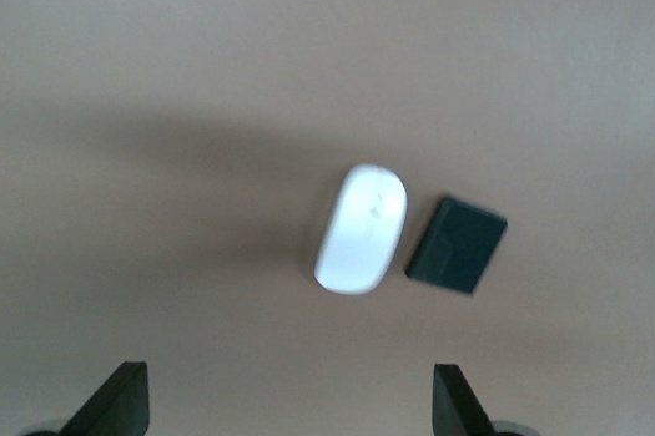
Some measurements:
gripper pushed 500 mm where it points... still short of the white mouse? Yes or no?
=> No
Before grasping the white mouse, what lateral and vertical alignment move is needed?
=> 45 mm right; 7 mm up
